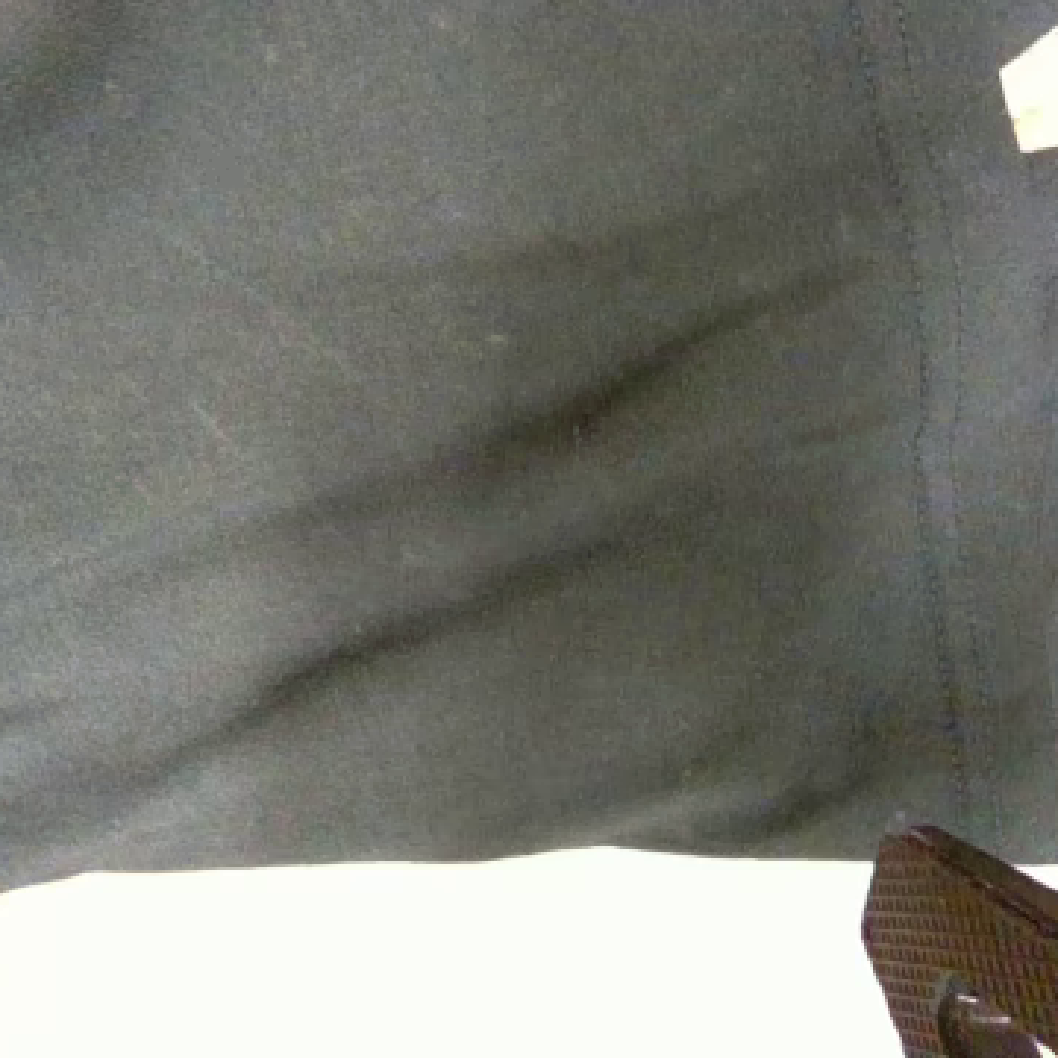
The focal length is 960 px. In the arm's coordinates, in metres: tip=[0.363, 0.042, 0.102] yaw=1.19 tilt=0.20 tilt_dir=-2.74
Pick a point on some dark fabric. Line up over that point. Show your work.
Dark fabric: at (362, 430)
Where the gripper would land: (501, 545)
Offset right in the image ≈ -0.030 m
Offset up in the image ≈ 0.023 m
Image right, in the arm's axes = (cos(yaw), sin(yaw)) = (cos(1.19), sin(1.19)) = (0.372, 0.928)
Image up, in the arm's axes = (-sin(yaw), cos(yaw)) = (-0.928, 0.372)
Move = offset right * image right + offset up * image up = -0.030 * (0.372, 0.928) + 0.023 * (-0.928, 0.372) = (-0.033, -0.019) m
Goal = tip + move = (0.363, 0.042) + (-0.033, -0.019) = (0.330, 0.023) m
Length of the move = sqrt((-0.033)^2 + (-0.019)^2) = 0.038 m
Lined up before the move (within 0.02 m)? 0.038 >= 0.02, so no
